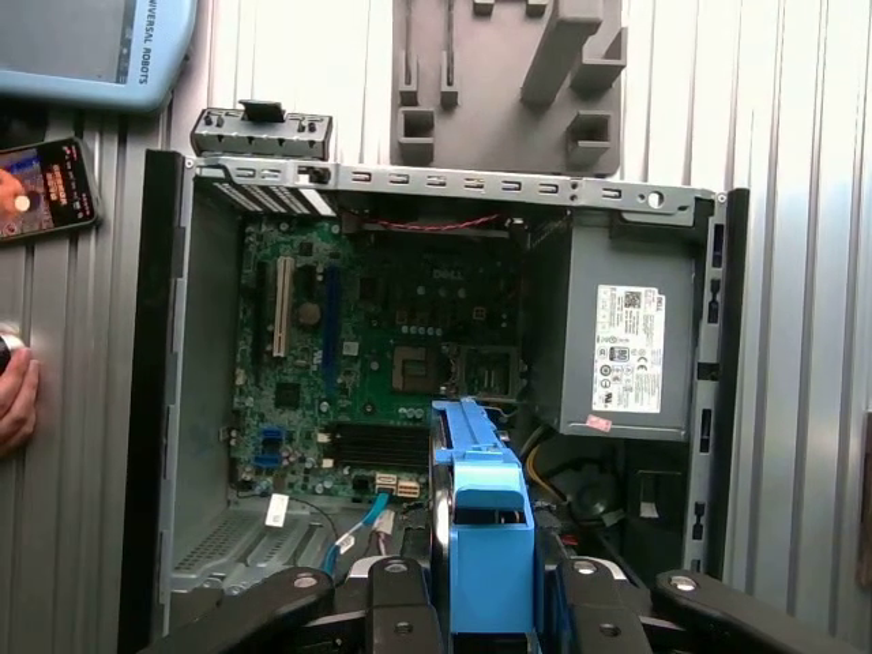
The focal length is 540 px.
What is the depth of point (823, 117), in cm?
49.2
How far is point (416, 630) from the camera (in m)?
0.090
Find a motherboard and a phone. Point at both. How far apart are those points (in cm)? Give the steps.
Motherboard: at (368, 326), depth: about 47.4 cm
Phone: at (49, 196), depth: about 47.8 cm
Difference in the image plane: about 31.0 cm
Depth difference = 47.8 - 47.4 = 0.4 cm
Distance = sqrt(difference in the image plane^2 + depth difference^2) = sqrt(31.0^2 + 0.4^2) = 31.0 cm
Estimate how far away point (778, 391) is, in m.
0.492
